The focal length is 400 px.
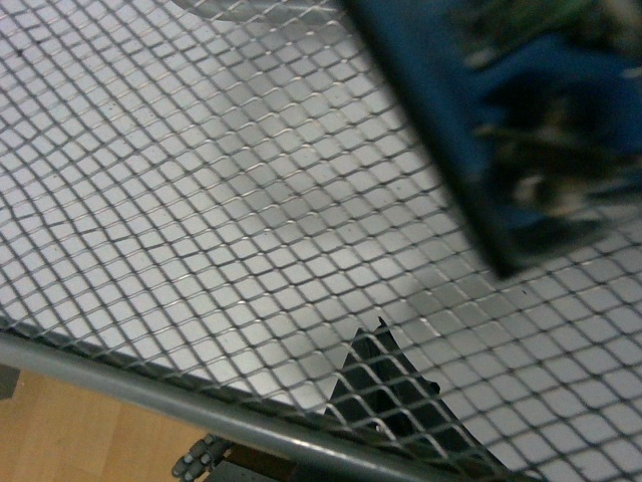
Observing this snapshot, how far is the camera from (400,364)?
82 millimetres

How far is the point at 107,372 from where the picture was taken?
7.6 cm

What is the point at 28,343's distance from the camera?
81 millimetres

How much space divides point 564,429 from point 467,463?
0.089 meters

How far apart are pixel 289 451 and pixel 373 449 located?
0.014 m

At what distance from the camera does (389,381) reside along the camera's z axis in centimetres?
7.8

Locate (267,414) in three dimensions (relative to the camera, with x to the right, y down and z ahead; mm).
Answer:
(-10, 31, 75)

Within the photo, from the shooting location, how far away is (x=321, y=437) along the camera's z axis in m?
0.065

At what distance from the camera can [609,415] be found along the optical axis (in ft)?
0.402

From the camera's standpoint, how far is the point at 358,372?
80mm

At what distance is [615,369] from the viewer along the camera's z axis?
0.121 meters

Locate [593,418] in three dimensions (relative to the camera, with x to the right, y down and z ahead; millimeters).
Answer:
(84, 53, 123)

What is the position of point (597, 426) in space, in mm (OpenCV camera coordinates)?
(85, 56, 122)

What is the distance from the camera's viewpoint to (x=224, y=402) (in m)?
0.077
